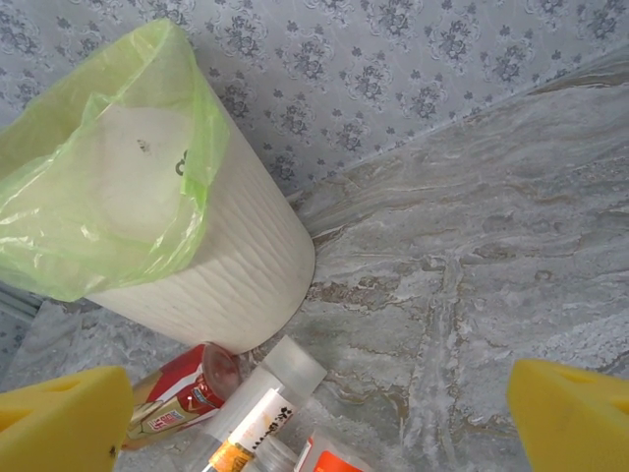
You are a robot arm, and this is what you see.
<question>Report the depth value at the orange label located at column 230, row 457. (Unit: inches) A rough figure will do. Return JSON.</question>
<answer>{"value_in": 13}</answer>
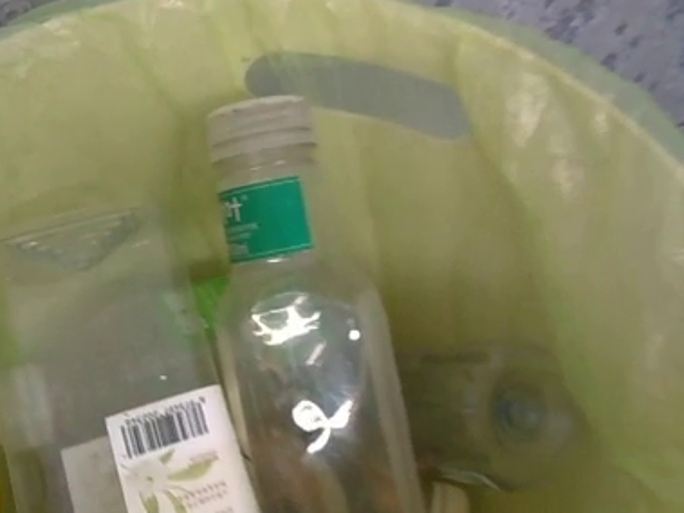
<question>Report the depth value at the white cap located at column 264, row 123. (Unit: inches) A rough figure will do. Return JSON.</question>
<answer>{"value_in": 10}</answer>
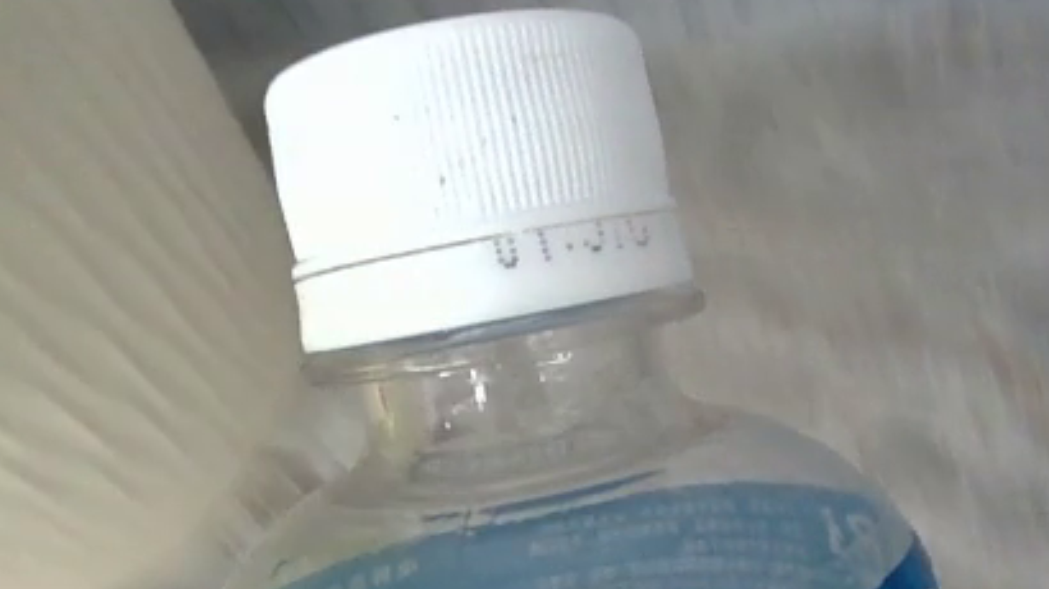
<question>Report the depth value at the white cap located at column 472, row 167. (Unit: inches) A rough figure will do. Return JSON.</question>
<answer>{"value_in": 3}</answer>
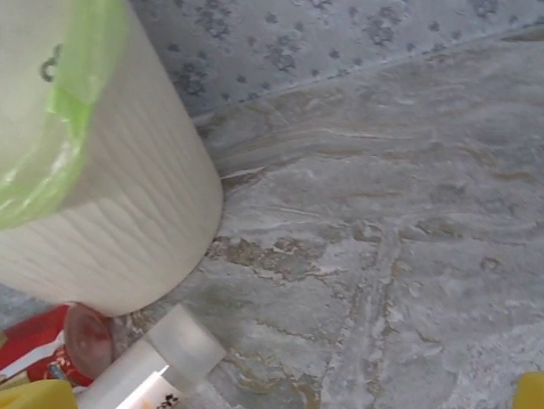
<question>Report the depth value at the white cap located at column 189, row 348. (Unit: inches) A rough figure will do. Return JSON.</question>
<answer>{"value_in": 13}</answer>
